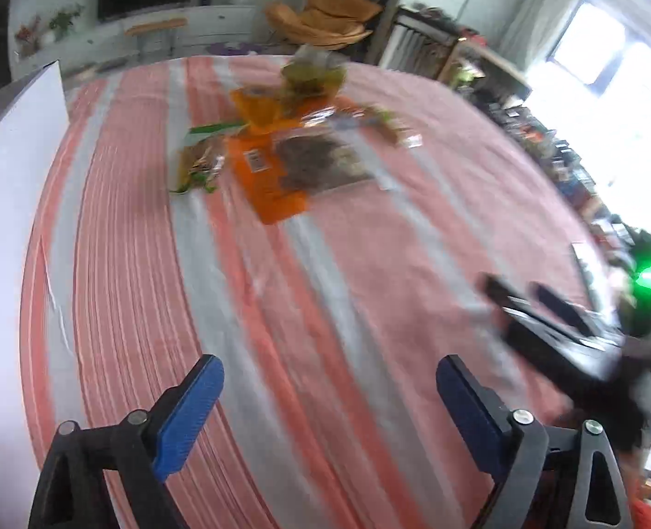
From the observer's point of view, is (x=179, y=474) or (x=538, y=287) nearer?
(x=179, y=474)

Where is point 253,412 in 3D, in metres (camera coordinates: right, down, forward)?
(-0.040, 0.080, 0.137)

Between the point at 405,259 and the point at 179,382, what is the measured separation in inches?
7.39

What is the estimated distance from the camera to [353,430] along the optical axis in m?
0.144

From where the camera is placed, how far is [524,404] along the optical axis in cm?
17.7

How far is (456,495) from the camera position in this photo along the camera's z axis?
0.418 ft

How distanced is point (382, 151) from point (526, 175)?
37.3 centimetres

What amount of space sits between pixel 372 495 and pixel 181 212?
0.233m

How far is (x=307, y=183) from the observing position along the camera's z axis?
0.235 meters

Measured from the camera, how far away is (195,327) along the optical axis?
15.4 centimetres

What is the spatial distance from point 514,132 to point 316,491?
99.6 cm

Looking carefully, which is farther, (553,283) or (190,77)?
(190,77)

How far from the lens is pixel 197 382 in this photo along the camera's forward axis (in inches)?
3.41

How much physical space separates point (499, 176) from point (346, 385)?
1.376 feet

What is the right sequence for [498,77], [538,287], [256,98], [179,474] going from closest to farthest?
[179,474] → [538,287] → [256,98] → [498,77]

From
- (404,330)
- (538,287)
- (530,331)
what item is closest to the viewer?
(530,331)

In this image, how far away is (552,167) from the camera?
0.609 m

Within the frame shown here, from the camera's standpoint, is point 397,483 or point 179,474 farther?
point 397,483

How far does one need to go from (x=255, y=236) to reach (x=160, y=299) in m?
0.081

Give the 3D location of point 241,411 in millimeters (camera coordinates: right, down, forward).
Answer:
(-46, 79, 135)

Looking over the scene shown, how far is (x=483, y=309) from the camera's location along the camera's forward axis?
0.222 m

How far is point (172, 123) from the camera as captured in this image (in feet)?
0.838

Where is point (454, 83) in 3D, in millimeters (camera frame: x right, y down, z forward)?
(935, -1350, 1627)
